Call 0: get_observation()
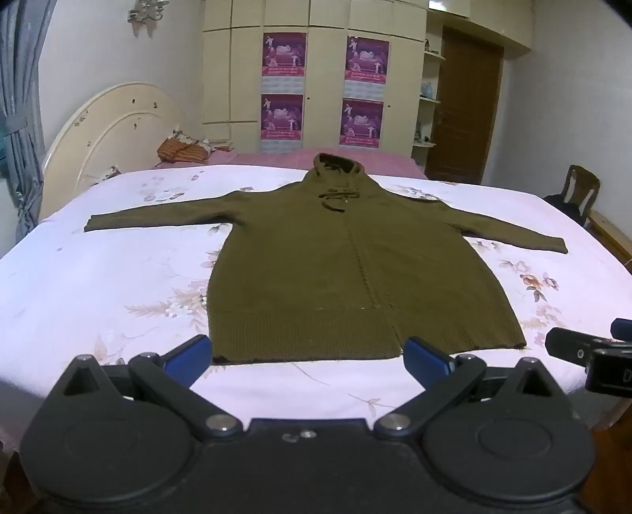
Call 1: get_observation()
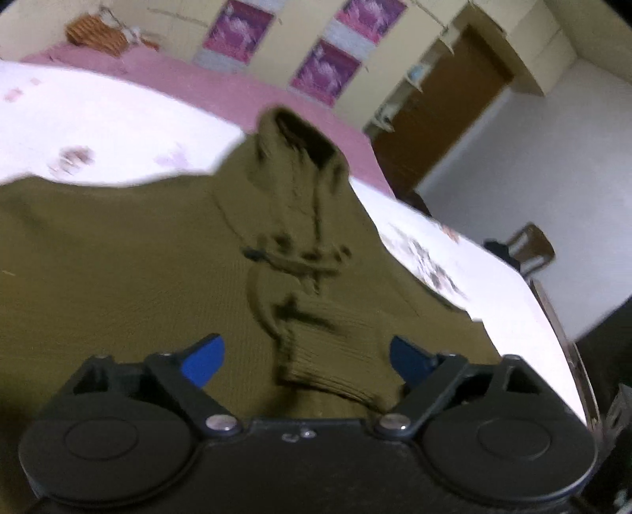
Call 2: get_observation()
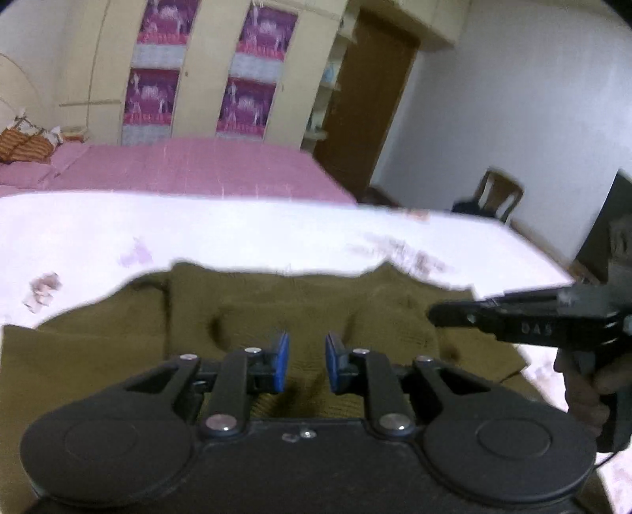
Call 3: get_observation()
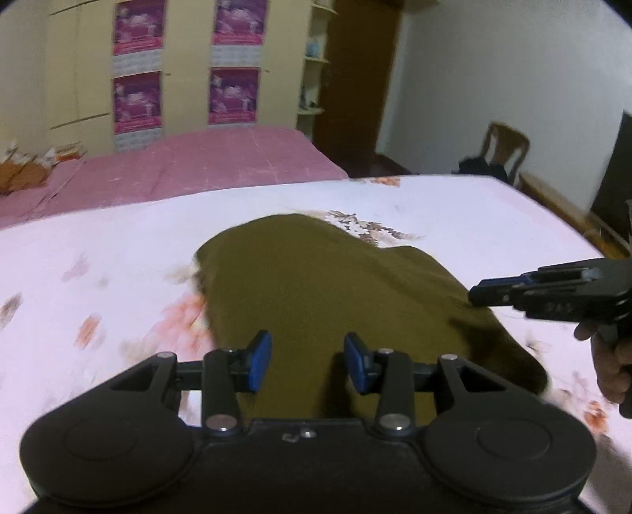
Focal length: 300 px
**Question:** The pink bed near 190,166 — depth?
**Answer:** 45.6 inches

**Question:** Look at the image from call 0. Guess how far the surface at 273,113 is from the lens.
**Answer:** 92.4 inches

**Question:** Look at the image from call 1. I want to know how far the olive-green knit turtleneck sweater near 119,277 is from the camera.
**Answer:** 6.5 inches

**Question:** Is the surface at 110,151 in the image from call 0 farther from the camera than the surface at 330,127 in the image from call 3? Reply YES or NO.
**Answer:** NO

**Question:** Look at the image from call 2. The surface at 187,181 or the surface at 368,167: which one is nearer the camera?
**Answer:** The surface at 187,181

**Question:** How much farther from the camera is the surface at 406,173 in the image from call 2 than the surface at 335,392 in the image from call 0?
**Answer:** 100.9 inches

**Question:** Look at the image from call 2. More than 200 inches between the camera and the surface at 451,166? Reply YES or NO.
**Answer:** NO

